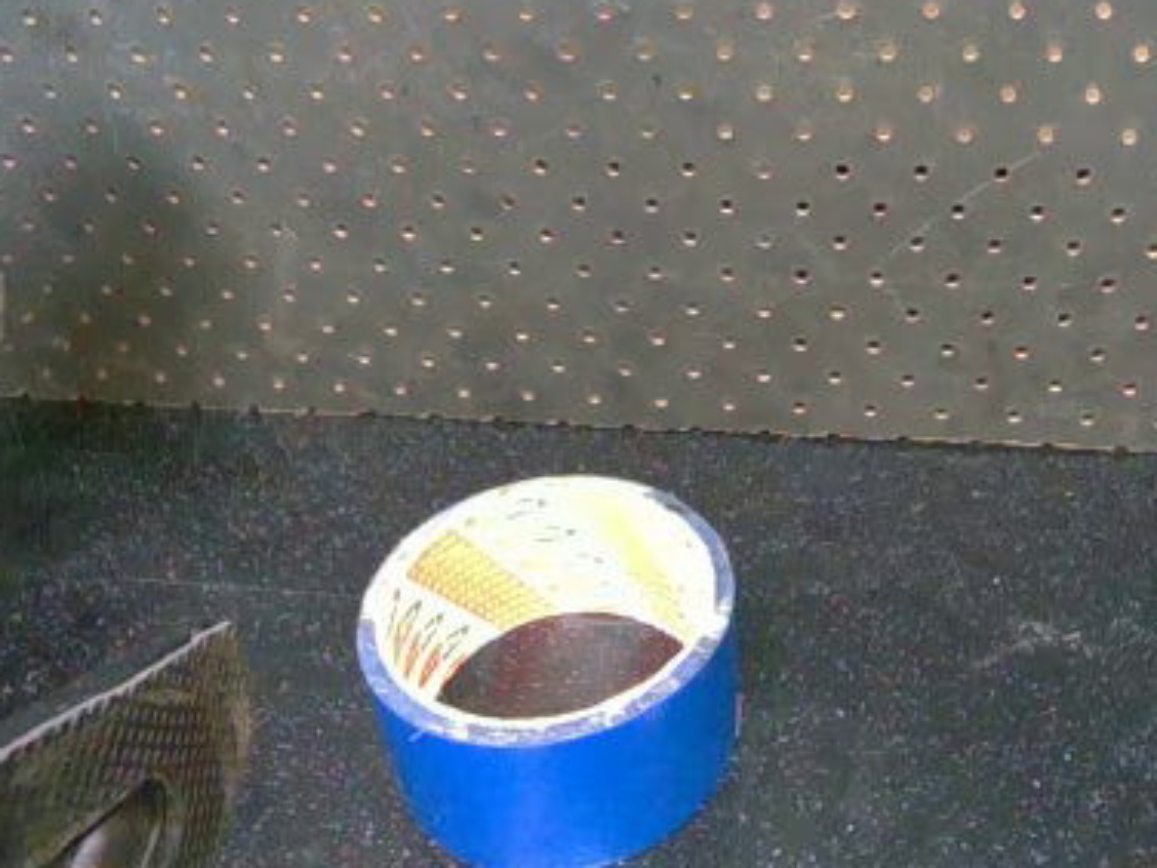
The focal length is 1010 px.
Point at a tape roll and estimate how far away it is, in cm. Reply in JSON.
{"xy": [549, 638], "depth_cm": 29.8}
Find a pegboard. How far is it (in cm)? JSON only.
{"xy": [1069, 103], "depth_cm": 31.4}
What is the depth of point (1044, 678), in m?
0.279
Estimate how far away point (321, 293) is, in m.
0.383
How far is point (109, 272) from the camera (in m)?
0.392
